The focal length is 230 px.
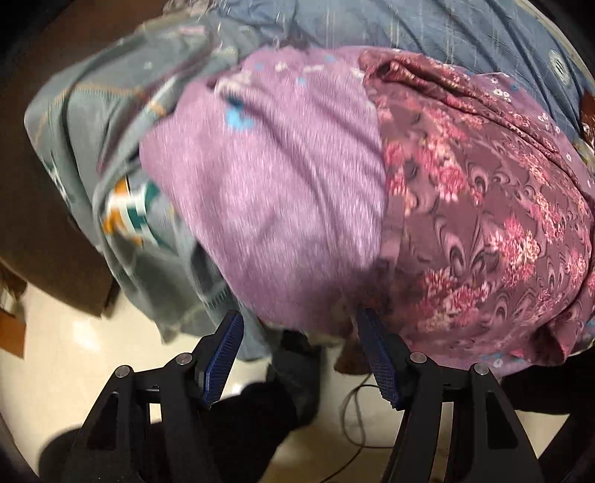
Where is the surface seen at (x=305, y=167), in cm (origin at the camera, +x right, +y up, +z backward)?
(0.3, 4.8, -12.3)

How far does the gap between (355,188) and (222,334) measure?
9.8 centimetres

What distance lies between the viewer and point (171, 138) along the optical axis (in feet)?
0.45

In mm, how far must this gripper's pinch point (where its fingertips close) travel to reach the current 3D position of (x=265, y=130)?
116

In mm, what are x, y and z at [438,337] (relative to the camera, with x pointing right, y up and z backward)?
(87, -53, -118)

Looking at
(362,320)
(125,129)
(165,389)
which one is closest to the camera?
(165,389)

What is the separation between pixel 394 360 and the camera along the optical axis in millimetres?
71

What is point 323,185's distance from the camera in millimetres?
120

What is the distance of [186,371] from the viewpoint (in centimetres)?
6.4

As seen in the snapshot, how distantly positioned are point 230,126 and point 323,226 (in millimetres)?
95

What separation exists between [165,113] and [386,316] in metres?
0.25

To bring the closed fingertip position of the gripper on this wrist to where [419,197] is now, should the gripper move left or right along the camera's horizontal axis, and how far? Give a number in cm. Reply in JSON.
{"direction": "right", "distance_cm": 6.5}

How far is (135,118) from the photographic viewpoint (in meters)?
0.15

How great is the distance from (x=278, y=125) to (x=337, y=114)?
43 mm

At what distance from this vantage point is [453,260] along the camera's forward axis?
104 millimetres

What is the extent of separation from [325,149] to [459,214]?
8.7 centimetres

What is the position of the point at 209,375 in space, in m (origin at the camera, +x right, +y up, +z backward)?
(-0.030, -0.041, -0.065)

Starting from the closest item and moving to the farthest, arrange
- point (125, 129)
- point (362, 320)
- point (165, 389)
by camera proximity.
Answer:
point (165, 389) → point (362, 320) → point (125, 129)

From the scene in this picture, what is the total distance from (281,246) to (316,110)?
0.10 metres

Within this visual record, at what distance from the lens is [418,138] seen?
0.12 m

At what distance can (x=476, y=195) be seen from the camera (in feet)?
0.36

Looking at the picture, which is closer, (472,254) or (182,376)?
(182,376)

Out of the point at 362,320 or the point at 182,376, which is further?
the point at 362,320

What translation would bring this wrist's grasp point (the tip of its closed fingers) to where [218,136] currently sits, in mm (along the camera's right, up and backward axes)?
(-54, 112, -2)

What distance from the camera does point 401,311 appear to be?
4.68 inches
